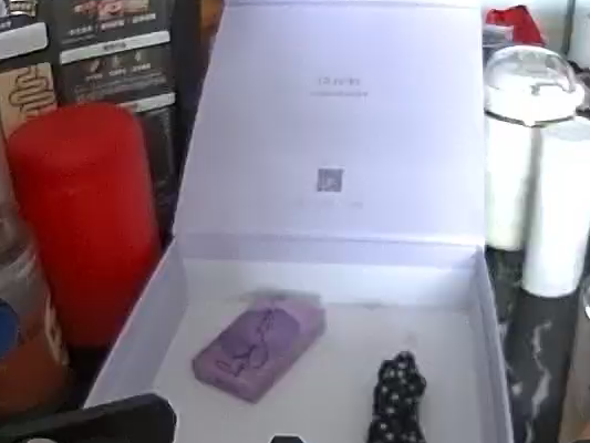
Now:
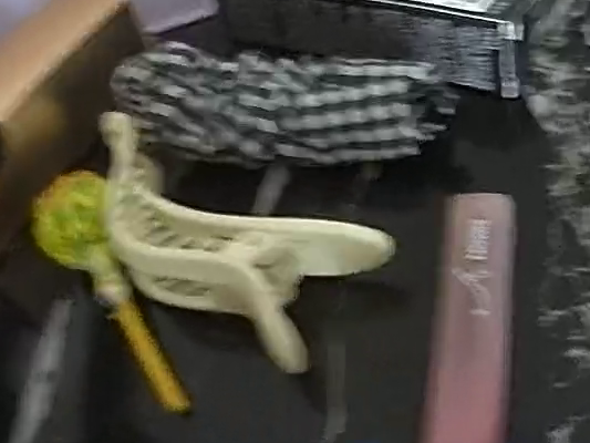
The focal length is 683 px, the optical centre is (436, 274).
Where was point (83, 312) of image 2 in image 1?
out of view
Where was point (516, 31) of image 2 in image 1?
out of view
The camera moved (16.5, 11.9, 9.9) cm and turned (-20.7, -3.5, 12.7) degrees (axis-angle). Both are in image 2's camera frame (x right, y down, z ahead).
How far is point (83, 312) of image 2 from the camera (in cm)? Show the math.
In image 1: out of view, so can't triangulate
Depth by eye ≈ 17.0 cm
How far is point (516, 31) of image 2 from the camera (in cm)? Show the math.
In image 1: out of view, so can't triangulate
Depth by eye ≈ 17.4 cm
